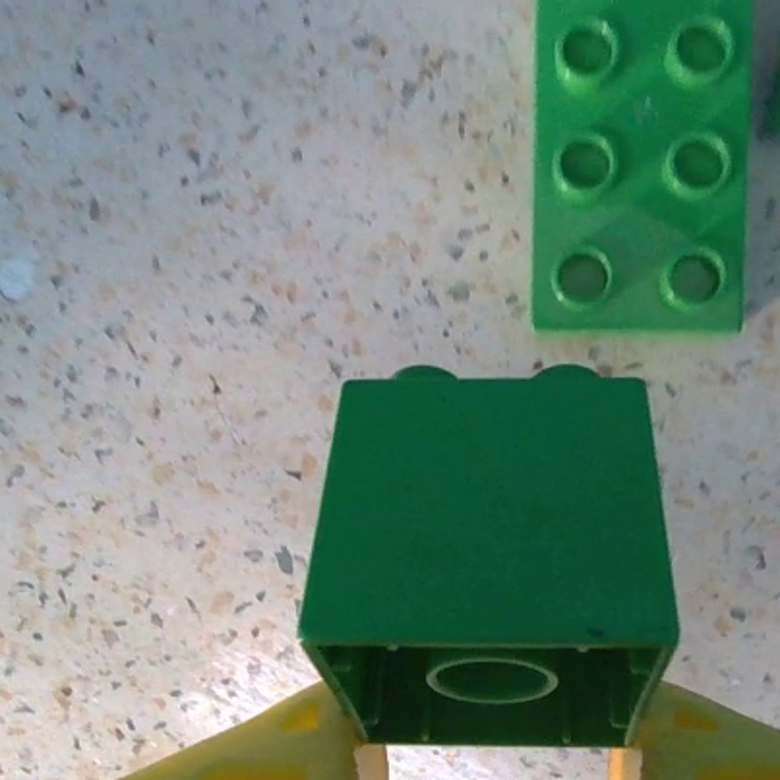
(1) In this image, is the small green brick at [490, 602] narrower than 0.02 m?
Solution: no
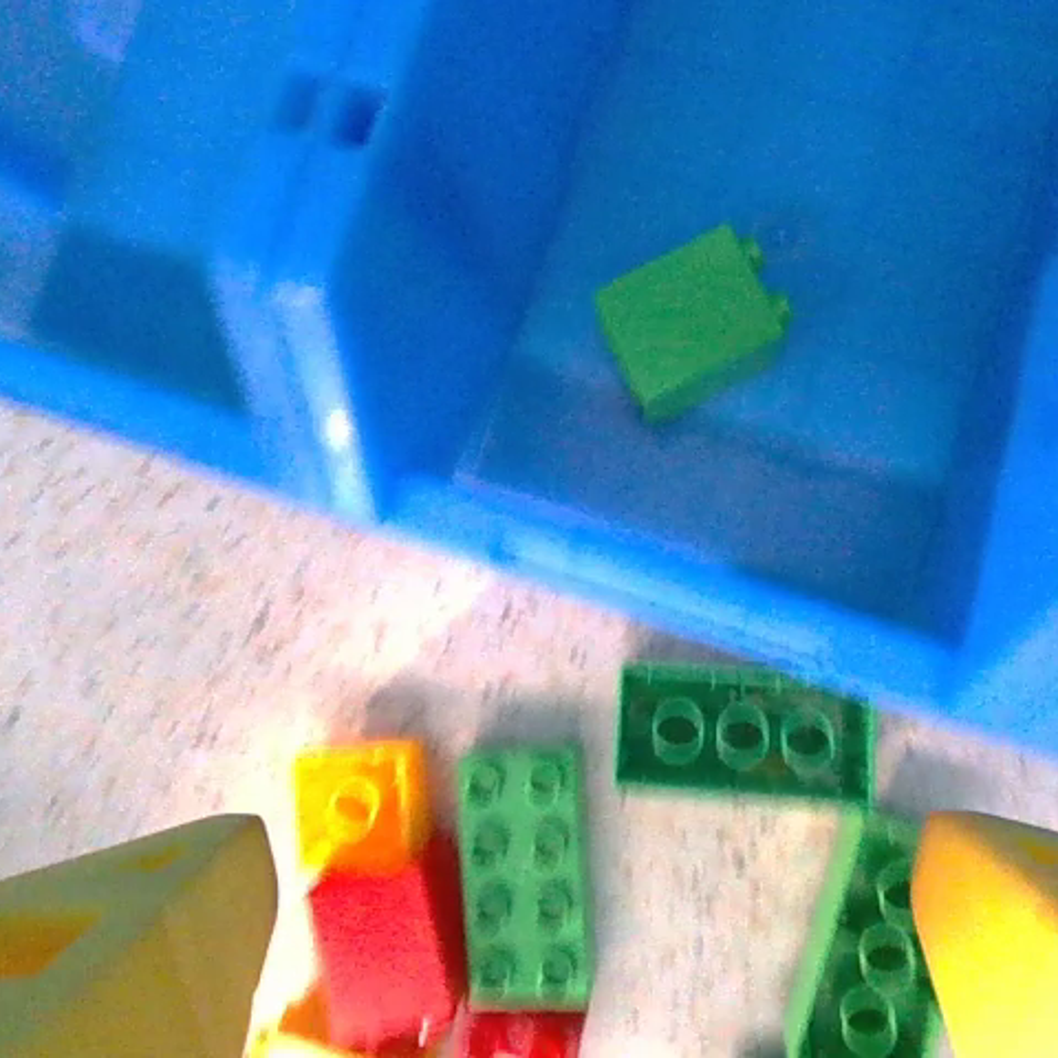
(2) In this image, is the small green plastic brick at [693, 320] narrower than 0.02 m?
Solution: no
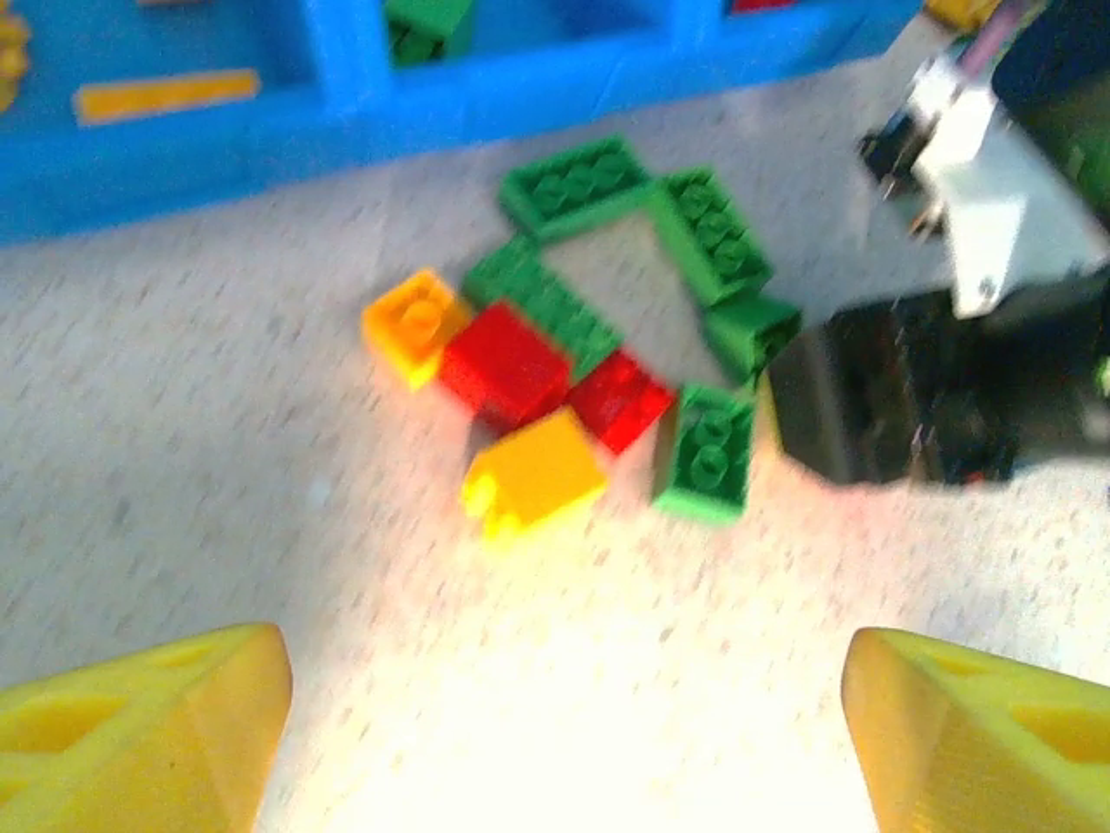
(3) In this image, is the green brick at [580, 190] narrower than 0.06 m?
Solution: yes
